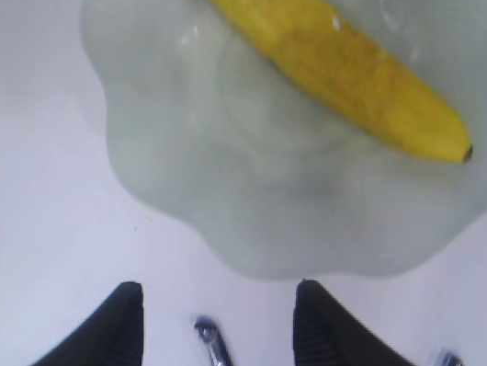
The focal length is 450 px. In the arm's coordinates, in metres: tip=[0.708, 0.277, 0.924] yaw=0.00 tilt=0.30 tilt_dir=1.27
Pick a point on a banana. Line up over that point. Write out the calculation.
Banana: pixel (289, 25)
Spot straight below the gripper: (193, 229)
Offset right in the picture ~ 0.044 m
Offset up in the picture ~ 0.107 m
Picture right, in the arm's axes = (cos(yaw), sin(yaw)) = (cos(0.00), sin(0.00)) = (1.000, 0.000)
Picture up, in the arm's axes = (-sin(yaw), cos(yaw)) = (0.000, 1.000)
Move = offset right * picture right + offset up * picture up = 0.044 * (1.000, 0.000) + 0.107 * (0.000, 1.000) = (0.044, 0.107) m
Goal = tip + move = (0.708, 0.277) + (0.044, 0.107) = (0.752, 0.384) m
Length of the move = sqrt(0.044**2 + 0.107**2) = 0.116 m
Lined up already (within 0.02 m)? 0.116 >= 0.02, so no
